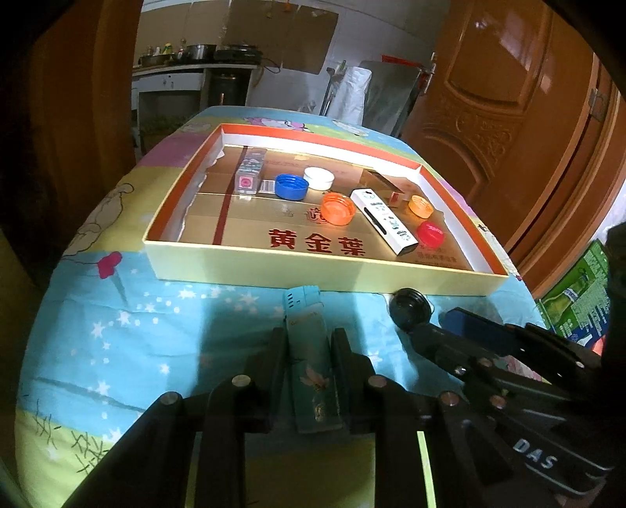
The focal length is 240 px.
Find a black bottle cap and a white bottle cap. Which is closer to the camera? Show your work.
Black bottle cap: at (409, 307), depth ≈ 14.9 cm
White bottle cap: at (320, 179), depth ≈ 22.2 cm
Compare the depths: 14.9 < 22.2
Closer: black bottle cap
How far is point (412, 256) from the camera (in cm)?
20.3
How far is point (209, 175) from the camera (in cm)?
21.0
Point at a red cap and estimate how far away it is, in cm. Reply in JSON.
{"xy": [429, 233], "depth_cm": 21.6}
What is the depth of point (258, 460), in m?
0.08
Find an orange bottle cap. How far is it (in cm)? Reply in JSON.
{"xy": [420, 207], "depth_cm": 24.7}
